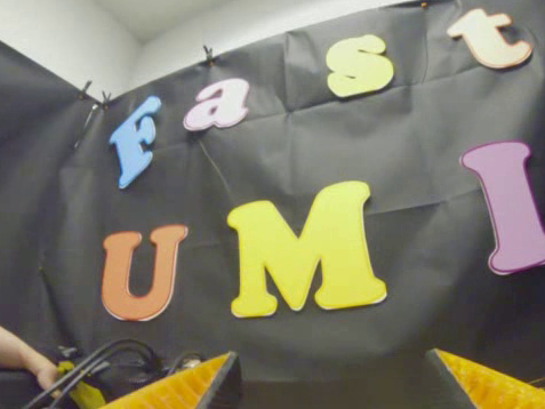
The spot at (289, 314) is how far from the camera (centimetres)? About 73.5 cm from the camera.
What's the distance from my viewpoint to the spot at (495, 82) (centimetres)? It's roughly 71.9 cm from the lens.
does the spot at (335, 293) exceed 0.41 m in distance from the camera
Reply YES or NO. YES.
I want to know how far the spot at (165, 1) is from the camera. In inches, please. 86.2 in.
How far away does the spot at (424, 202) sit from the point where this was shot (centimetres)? 69.4 cm or so.
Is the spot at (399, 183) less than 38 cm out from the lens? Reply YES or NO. NO.
